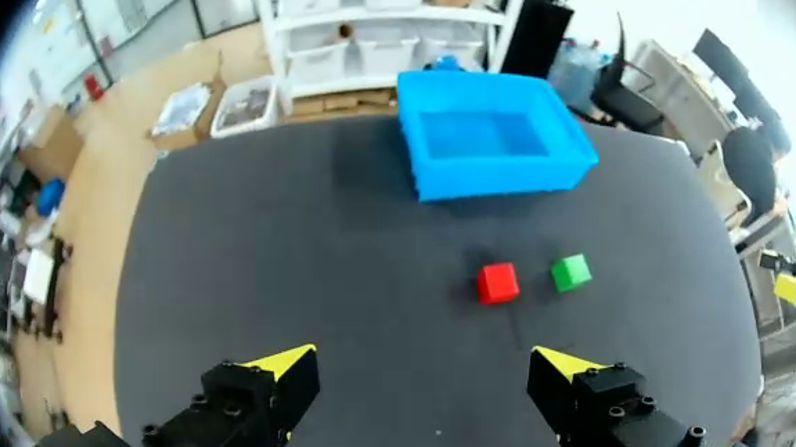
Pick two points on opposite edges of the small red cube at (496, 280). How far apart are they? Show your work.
Physical size ≈ 3.7 cm
Opposite edges: (494, 265), (500, 303)
Apparent size = √((500 − 494)² + (303 − 265)²) = 38 px
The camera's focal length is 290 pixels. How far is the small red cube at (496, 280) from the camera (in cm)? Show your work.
Depth = focal length × physical size / apparent size = 290 × 3.7 / 38 = 28.2 cm
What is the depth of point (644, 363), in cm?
27.3
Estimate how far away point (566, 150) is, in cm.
35.4
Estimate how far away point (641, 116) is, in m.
1.03
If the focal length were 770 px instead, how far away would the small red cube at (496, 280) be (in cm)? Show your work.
Depth = focal length × physical size / apparent size = 770 × 3.7 / 38 = 75.0 cm
